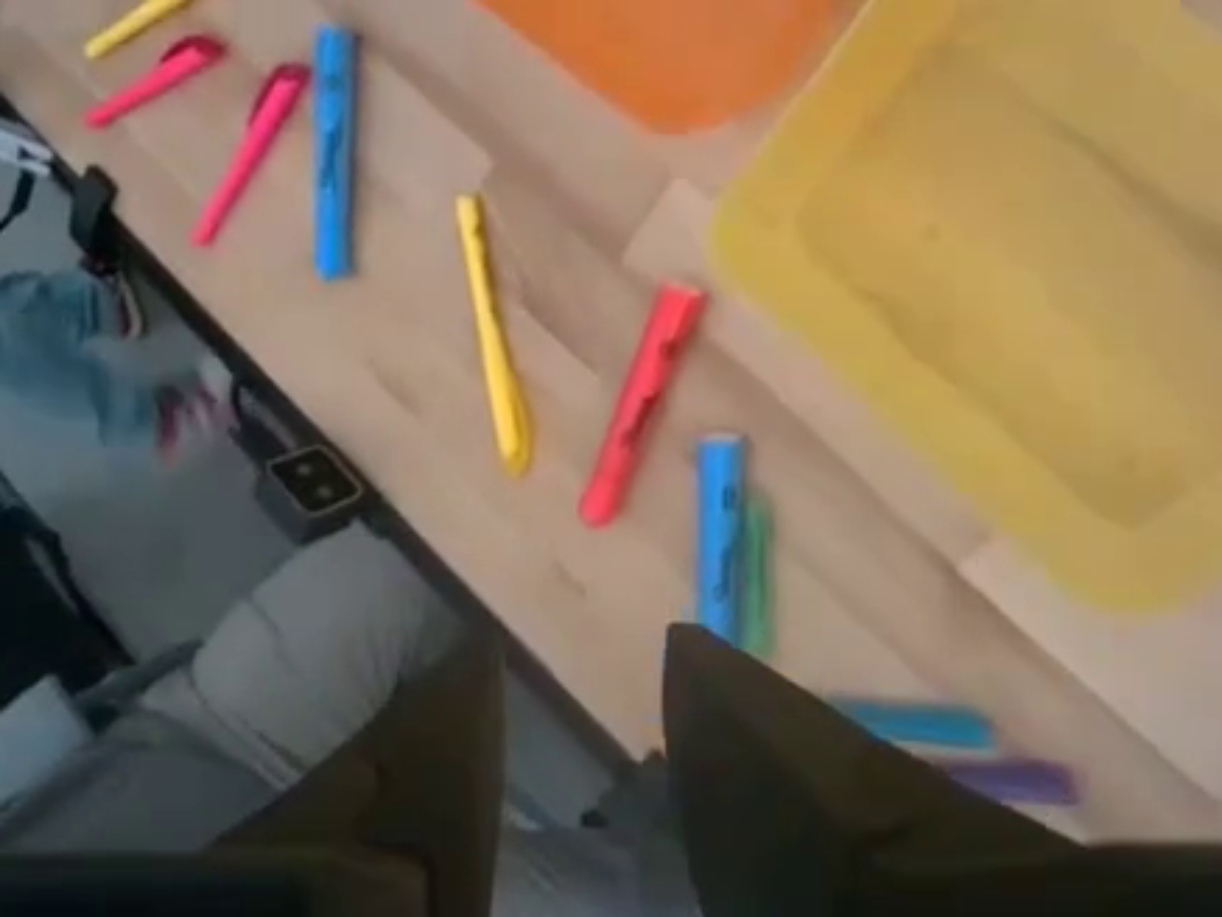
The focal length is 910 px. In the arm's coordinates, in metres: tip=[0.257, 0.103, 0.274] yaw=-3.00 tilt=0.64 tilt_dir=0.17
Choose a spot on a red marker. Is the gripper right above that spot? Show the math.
Red marker: pixel (680, 303)
Going straight down, the gripper lands at: (1008, 328)
Offset right in the image ≈ -0.120 m
Offset up in the image ≈ 0.000 m
Image right, in the arm's axes = (cos(yaw), sin(yaw)) = (cos(-3.00), sin(-3.00)) = (-0.990, -0.141)
Image up, in the arm's axes = (-sin(yaw), cos(yaw)) = (0.141, -0.990)
Move = offset right * image right + offset up * image up = -0.120 * (-0.990, -0.141) + 0.000 * (0.141, -0.990) = (0.119, 0.017) m
Target = tip + move = (0.257, 0.103) + (0.119, 0.017) = (0.376, 0.120) m
Distance to move = sqrt(0.119^2 + 0.017^2) = 0.120 m
Lined up (within 0.02 m)? 0.120 >= 0.02, so no
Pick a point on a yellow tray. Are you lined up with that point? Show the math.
Yellow tray: pixel (1052, 219)
Going straight down, the gripper lands at: (1008, 328)
Offset right in the image ≈ 0.006 m
Offset up in the image ≈ 0.038 m
Image right, in the arm's axes = (cos(yaw), sin(yaw)) = (cos(-3.00), sin(-3.00)) = (-0.990, -0.141)
Image up, in the arm's axes = (-sin(yaw), cos(yaw)) = (0.141, -0.990)
Move = offset right * image right + offset up * image up = 0.006 * (-0.990, -0.141) + 0.038 * (0.141, -0.990) = (-0.001, -0.038) m
Target = tip + move = (0.257, 0.103) + (-0.001, -0.038) = (0.256, 0.065) m
Distance to move = sqrt((-0.001)^2 + (-0.038)^2) = 0.038 m
Lined up (within 0.02 m)? 0.038 >= 0.02, so no
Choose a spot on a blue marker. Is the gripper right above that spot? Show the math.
Blue marker: pixel (331, 110)
Going straight down, the gripper lands at: (1008, 328)
Offset right in the image ≈ -0.312 m
Offset up in the image ≈ 0.078 m
Image right, in the arm's axes = (cos(yaw), sin(yaw)) = (cos(-3.00), sin(-3.00)) = (-0.990, -0.141)
Image up, in the arm's axes = (-sin(yaw), cos(yaw)) = (0.141, -0.990)
Move = offset right * image right + offset up * image up = -0.312 * (-0.990, -0.141) + 0.078 * (0.141, -0.990) = (0.320, -0.033) m
Target = tip + move = (0.257, 0.103) + (0.320, -0.033) = (0.577, 0.070) m
Distance to move = sqrt(0.320^2 + (-0.033)^2) = 0.322 m
Lined up (within 0.02 m)? 0.322 >= 0.02, so no
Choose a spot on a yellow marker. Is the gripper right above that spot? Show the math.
Yellow marker: pixel (499, 373)
Going straight down, the gripper lands at: (1008, 328)
Offset right in the image ≈ -0.215 m
Offset up in the image ≈ -0.043 m
Image right, in the arm's axes = (cos(yaw), sin(yaw)) = (cos(-3.00), sin(-3.00)) = (-0.990, -0.141)
Image up, in the arm's axes = (-sin(yaw), cos(yaw)) = (0.141, -0.990)
Move = offset right * image right + offset up * image up = -0.215 * (-0.990, -0.141) + (-0.043) * (0.141, -0.990) = (0.207, 0.073) m
Target = tip + move = (0.257, 0.103) + (0.207, 0.073) = (0.464, 0.176) m
Distance to move = sqrt(0.207^2 + 0.073^2) = 0.219 m
Lined up (within 0.02 m)? 0.219 >= 0.02, so no
